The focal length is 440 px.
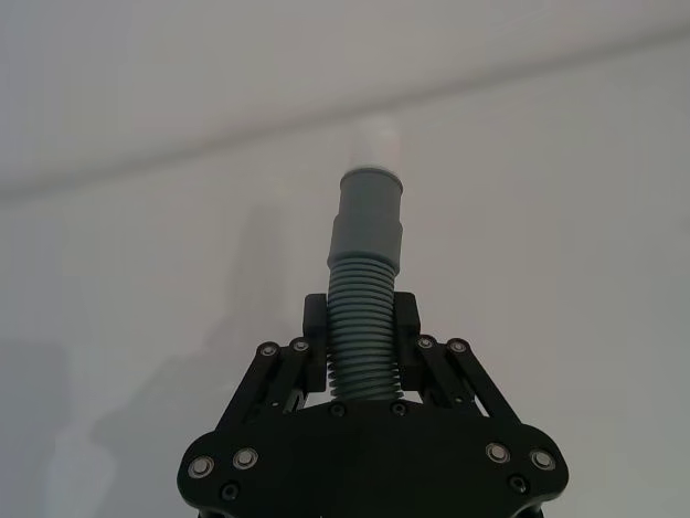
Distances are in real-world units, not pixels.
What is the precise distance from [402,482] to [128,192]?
0.918 ft

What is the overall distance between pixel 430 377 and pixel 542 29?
32.2 centimetres

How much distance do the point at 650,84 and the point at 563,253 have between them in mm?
184

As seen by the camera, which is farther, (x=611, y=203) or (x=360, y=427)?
(x=611, y=203)

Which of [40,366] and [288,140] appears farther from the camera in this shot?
[288,140]

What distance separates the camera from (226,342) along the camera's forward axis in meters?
0.250

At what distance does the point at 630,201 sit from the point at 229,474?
31.1 cm

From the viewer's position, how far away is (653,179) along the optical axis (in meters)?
0.304

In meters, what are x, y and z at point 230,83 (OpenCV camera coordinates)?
(-0.081, -0.124, 0.304)

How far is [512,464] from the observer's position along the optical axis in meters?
0.095

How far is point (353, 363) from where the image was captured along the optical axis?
0.151m

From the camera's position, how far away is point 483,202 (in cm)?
29.3

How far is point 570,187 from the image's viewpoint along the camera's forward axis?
29.9cm

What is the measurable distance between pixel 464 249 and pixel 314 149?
13.5cm

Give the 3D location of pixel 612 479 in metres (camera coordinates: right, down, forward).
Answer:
(0.133, 0.110, 0.214)

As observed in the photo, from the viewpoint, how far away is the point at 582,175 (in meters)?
0.305

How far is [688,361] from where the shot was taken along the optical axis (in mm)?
247

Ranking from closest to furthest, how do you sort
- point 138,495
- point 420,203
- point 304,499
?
point 304,499 → point 138,495 → point 420,203

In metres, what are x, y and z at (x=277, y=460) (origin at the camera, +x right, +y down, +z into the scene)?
(-0.015, 0.044, 0.095)

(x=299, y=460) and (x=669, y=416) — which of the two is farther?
(x=669, y=416)

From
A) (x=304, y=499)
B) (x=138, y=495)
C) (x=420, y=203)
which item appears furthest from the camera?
(x=420, y=203)

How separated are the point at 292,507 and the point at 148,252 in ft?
0.750

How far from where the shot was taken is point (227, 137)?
1.045ft
